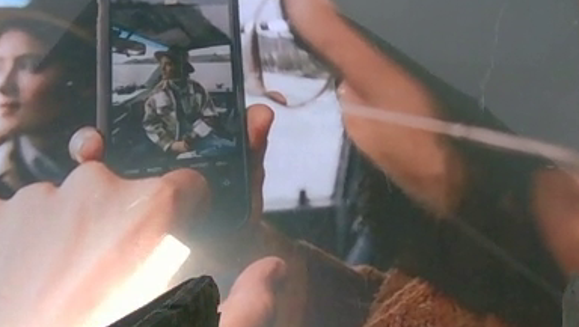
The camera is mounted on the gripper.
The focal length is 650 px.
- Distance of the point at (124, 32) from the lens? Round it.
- 35 cm
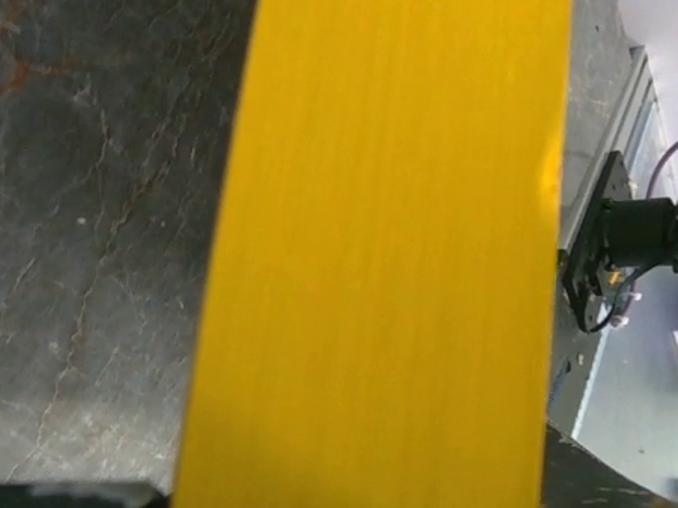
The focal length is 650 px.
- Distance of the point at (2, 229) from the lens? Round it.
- 20 cm
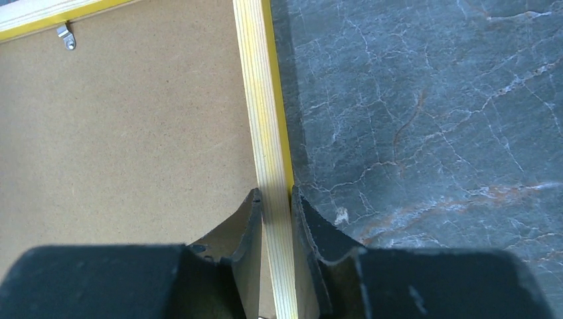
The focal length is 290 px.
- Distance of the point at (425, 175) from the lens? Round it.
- 15 cm
